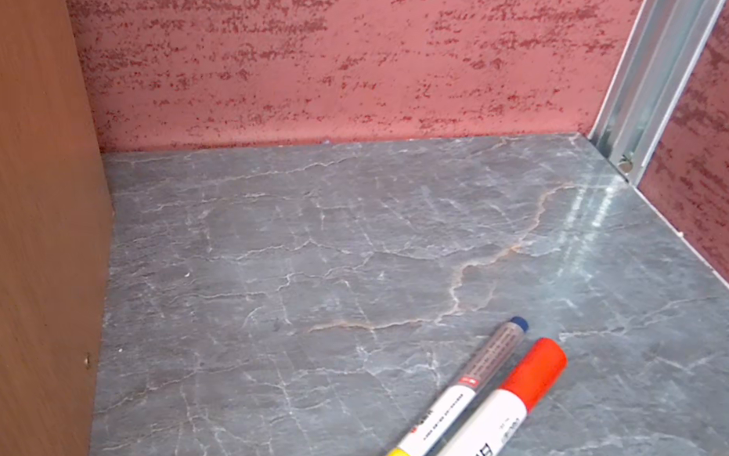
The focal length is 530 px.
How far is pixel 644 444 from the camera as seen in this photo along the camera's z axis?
0.246m

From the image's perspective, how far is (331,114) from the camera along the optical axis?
18.16 inches

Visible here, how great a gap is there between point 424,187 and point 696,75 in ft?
0.706

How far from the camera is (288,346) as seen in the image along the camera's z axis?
26.1 centimetres

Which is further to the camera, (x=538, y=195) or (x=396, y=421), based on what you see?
(x=538, y=195)

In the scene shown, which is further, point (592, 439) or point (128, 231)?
point (128, 231)

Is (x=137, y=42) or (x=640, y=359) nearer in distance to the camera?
(x=640, y=359)

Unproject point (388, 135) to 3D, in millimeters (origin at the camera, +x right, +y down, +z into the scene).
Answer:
(15, -71, 482)

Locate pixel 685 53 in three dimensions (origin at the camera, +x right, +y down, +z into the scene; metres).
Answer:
(0.217, -0.110, 0.457)

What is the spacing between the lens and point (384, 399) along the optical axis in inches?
9.62

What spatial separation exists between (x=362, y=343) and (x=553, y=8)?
0.989ft

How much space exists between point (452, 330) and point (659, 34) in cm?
28.5

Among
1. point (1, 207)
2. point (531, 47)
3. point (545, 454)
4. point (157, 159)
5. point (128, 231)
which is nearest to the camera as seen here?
point (1, 207)

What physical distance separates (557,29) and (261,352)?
33.8cm

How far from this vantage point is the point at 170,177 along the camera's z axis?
372mm

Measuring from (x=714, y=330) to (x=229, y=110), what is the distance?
1.120 ft

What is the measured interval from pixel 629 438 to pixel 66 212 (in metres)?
0.258

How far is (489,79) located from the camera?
0.472 metres

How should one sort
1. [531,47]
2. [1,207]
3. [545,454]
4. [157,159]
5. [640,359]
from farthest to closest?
1. [531,47]
2. [157,159]
3. [640,359]
4. [545,454]
5. [1,207]

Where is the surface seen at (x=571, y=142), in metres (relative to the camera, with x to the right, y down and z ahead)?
(0.145, -0.056, 0.450)

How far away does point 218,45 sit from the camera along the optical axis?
40.8cm

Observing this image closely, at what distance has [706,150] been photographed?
0.448m

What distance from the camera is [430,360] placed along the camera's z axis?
0.873 feet
